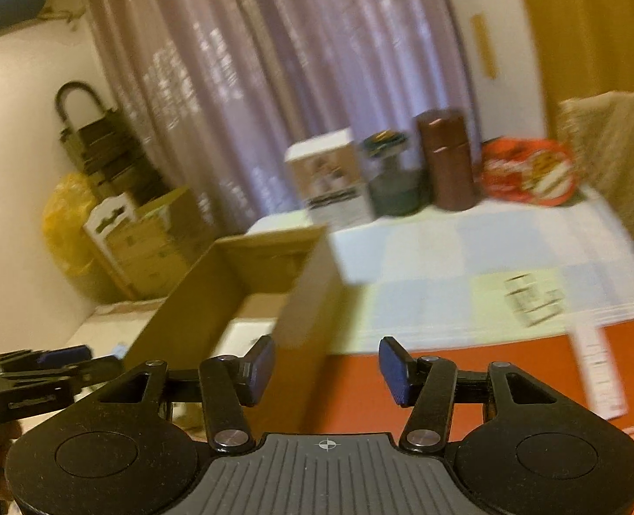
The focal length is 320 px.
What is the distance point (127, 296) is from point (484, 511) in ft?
5.385

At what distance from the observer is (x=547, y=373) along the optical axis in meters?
0.294

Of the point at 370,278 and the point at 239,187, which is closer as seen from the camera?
the point at 370,278

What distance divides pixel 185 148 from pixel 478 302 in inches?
69.70

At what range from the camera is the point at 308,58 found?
4.243ft

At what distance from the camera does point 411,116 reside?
4.417ft

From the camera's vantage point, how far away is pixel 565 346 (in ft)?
1.005

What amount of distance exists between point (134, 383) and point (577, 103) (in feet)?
2.588

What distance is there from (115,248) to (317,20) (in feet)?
4.491

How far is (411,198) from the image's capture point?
646mm

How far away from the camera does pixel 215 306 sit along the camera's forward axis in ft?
1.780

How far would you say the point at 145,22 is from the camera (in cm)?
126.8

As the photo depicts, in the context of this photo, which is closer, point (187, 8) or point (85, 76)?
point (187, 8)

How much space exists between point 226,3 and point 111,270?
4.535ft

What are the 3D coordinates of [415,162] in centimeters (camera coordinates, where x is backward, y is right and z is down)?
(-62.0, 19.7, -19.2)

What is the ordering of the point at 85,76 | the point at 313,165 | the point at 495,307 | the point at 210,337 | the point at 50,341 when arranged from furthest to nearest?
the point at 85,76 → the point at 50,341 → the point at 313,165 → the point at 210,337 → the point at 495,307

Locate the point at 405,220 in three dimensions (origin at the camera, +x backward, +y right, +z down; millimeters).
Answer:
(-659, 182, -77)

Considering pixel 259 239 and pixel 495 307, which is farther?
pixel 259 239

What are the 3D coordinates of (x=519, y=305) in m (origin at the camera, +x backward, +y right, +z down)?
(-0.388, 0.280, 0.065)

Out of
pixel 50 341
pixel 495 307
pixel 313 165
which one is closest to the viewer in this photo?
pixel 495 307

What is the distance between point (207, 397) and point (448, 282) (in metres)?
0.465

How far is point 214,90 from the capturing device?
4.874 feet

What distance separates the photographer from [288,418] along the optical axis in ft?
1.098
